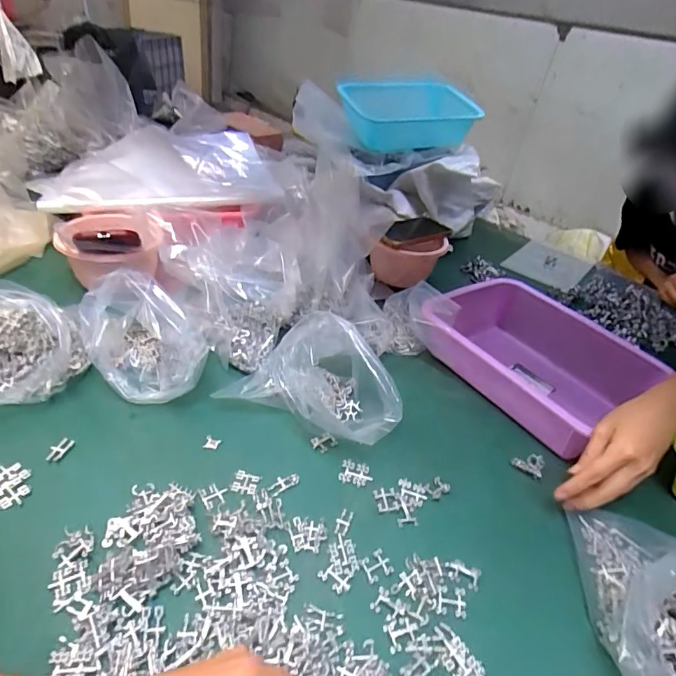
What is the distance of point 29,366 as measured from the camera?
1.854 feet

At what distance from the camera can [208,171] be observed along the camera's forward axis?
91.2 centimetres

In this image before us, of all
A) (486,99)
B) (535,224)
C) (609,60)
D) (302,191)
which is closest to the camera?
(302,191)

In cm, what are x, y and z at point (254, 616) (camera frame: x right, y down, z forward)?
(-6.7, 22.4, 37.5)

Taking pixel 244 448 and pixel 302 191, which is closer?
pixel 244 448

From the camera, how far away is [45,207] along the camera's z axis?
2.524ft

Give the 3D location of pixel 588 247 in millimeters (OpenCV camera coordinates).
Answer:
(881, -319, 1638)

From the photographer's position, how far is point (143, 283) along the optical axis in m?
0.57

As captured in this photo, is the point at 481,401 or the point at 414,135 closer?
the point at 481,401

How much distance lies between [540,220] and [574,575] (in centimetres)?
173.3

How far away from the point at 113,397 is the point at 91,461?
9.2 centimetres

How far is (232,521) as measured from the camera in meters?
0.44

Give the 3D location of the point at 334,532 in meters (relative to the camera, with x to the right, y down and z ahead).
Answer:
(-0.003, 0.189, 0.453)

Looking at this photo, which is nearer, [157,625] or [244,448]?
[157,625]

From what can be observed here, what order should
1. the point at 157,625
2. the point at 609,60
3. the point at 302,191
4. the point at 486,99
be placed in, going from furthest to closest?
1. the point at 486,99
2. the point at 609,60
3. the point at 302,191
4. the point at 157,625

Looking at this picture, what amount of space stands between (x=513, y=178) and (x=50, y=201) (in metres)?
1.71

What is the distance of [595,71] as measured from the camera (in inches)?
57.39

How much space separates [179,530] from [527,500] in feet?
1.20

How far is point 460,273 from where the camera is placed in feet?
3.10

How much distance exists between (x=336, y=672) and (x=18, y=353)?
512mm

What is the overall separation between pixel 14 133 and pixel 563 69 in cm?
157.3

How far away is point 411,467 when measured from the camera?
531mm

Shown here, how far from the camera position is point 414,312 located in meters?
0.68
